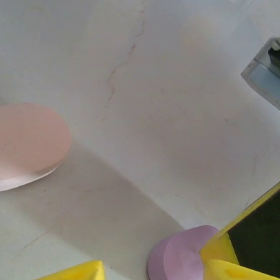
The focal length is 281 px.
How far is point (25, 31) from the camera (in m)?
0.202
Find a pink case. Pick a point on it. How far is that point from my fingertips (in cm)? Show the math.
Where the fingertips would meet: at (154, 274), depth ≈ 9.4 cm
Pink case: at (8, 146), depth ≈ 13.8 cm
Ahead = object depth − fingertip depth = 13.8 − 9.4 = 4.4 cm
Right of the fingertips ≈ -7.2 cm
Down from the fingertips ≈ -4.7 cm
Straight-line distance = √(ahead² + right² + down²) = √(4.4² + (-7.2)² + (-4.7)²) = 9.7 cm
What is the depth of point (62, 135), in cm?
15.8
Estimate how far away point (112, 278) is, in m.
0.166
